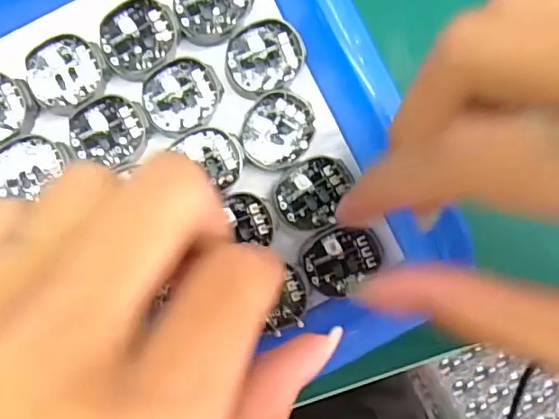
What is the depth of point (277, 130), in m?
0.200
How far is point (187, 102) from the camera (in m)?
0.196
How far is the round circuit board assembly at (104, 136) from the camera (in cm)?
19.9
